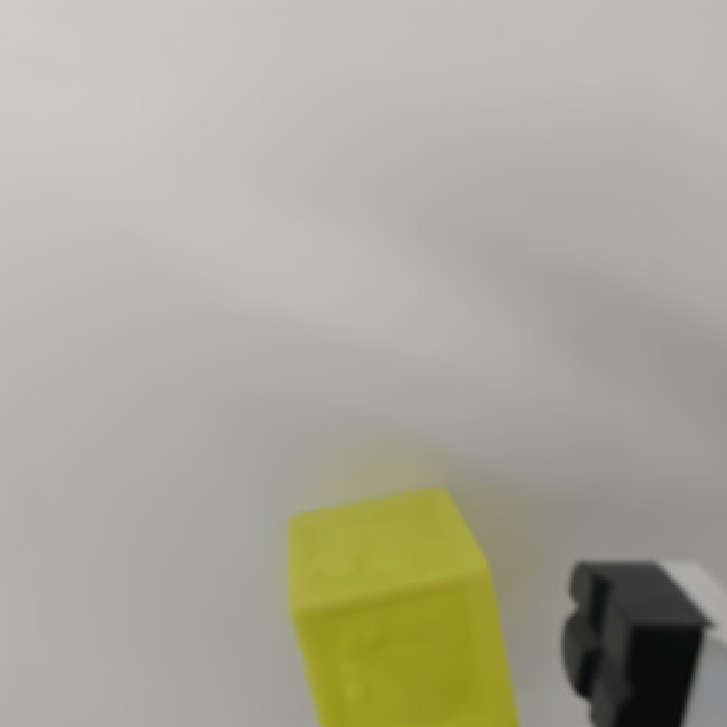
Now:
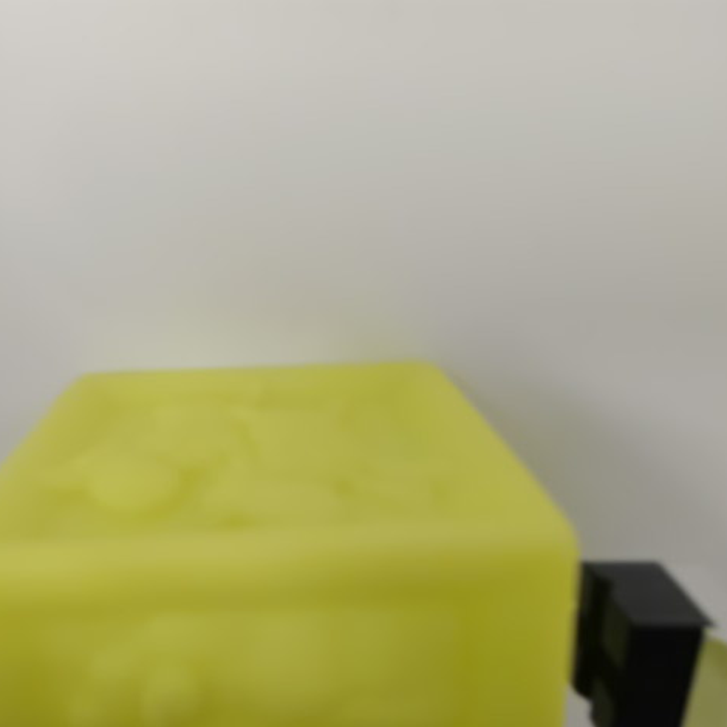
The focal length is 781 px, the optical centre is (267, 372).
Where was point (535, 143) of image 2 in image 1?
[472, 394]
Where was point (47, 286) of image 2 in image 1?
[281, 484]
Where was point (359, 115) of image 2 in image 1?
[398, 397]
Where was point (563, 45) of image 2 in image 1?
[474, 358]
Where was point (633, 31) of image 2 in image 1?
[501, 348]
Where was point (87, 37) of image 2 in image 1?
[285, 389]
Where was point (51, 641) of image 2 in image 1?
[339, 622]
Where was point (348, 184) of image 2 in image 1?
[399, 423]
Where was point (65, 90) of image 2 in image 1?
[279, 409]
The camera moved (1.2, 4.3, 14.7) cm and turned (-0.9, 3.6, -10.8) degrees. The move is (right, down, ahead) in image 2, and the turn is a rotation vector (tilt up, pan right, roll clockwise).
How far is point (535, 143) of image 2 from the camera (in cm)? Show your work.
Match in image 1: (472, 394)
Lens distortion: small
Corrected for the turn = (472, 394) rotated by (0.9, -3.6, 10.8) degrees = (414, 414)
Shift in y = 414 - 143 = 271 px
Pixels from centre = 414 - 372 = 42 px
Depth = (focal length * move down - pixels from centre * move ahead) / shift = (781 * 4.3 - 42 * 14.7) / 271 = (3358.3 - 617.4) / 271 = 2740.9 / 271 = 10.1 cm
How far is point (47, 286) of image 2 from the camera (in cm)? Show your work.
Match in image 1: (281, 484)
Lens distortion: small
Corrected for the turn = (281, 484) rotated by (0.9, -3.6, 10.8) degrees = (212, 468)
Shift in y = 468 - 286 = 182 px
Pixels from centre = 468 - 372 = 96 px
Depth = (focal length * move down - pixels from centre * move ahead) / shift = (781 * 4.3 - 96 * 14.7) / 182 = (3358.3 - 1411.2) / 182 = 1947.1 / 182 = 10.7 cm
